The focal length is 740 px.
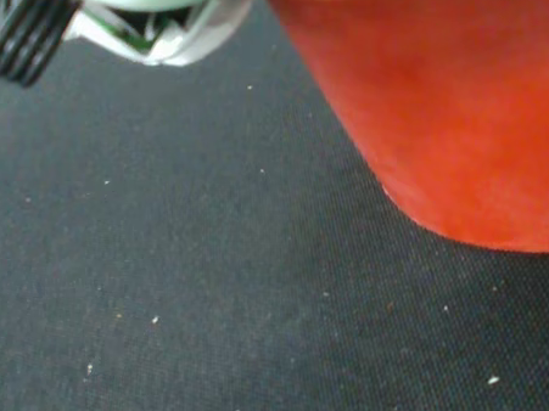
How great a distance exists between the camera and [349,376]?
0.119 metres

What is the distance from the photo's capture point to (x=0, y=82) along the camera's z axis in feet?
1.025

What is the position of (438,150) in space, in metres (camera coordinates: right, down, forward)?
(0.024, -0.008, 0.111)

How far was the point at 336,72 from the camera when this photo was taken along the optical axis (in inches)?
4.46

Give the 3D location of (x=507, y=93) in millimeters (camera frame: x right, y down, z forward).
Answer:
(29, -14, 96)

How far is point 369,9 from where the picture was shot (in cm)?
9.6

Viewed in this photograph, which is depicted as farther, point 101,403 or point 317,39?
point 101,403

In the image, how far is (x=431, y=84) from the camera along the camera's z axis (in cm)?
10.0

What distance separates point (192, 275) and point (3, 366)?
52mm

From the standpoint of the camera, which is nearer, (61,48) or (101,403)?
(101,403)

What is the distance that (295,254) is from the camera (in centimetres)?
14.6

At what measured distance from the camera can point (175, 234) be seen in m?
0.171

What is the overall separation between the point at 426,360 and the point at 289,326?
28 mm

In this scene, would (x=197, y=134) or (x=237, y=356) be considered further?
(x=197, y=134)

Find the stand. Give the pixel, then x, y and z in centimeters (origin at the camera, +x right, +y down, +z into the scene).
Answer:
(485, 106), at (2.7, -1.3, 9.9)

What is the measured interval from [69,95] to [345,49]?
7.01 inches

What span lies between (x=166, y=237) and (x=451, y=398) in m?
0.085

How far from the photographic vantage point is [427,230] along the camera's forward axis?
0.434ft
